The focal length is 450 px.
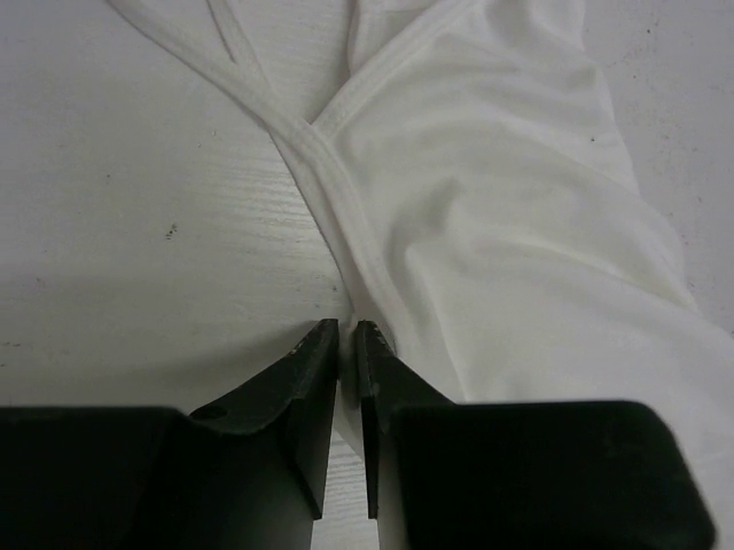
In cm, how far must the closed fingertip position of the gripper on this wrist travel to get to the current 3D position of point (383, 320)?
1.4

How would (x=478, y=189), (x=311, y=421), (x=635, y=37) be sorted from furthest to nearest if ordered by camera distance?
1. (x=635, y=37)
2. (x=478, y=189)
3. (x=311, y=421)

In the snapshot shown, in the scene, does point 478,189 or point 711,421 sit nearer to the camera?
point 478,189

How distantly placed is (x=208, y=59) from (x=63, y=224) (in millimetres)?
66

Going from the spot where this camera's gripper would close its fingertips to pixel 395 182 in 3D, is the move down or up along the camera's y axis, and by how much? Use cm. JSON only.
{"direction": "up", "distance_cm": 5.0}

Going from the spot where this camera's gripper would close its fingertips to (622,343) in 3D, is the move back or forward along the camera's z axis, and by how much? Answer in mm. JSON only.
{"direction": "forward", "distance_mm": 30}

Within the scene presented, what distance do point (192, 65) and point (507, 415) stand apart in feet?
0.47

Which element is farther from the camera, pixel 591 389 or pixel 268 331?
pixel 591 389

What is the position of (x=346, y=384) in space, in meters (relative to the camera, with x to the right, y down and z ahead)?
(-0.004, 0.034, 0.148)

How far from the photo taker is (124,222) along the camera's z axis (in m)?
0.13

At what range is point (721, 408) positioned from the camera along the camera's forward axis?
8.12 inches

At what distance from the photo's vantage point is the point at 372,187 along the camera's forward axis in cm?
15.1

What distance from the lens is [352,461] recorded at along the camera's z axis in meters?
0.16

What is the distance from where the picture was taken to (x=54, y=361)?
12.7 centimetres

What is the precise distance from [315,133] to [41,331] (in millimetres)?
101

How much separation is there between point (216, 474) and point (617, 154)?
0.629 ft

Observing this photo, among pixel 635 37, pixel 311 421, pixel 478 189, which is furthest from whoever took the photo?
pixel 635 37

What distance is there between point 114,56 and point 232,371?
0.331 feet

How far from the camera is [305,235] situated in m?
0.15

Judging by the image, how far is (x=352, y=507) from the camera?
0.522 feet

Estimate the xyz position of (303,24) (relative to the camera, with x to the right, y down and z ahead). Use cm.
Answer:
(-1.8, -8.6, 14.8)

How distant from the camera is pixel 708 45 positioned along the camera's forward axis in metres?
0.21

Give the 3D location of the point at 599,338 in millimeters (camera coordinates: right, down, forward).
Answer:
(96, 23, 176)

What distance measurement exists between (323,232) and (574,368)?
112 millimetres

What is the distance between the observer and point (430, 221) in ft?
0.51

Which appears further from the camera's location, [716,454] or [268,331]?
[716,454]

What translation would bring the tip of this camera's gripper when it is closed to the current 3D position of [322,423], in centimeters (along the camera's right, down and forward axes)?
(-0.5, 2.1, -3.2)
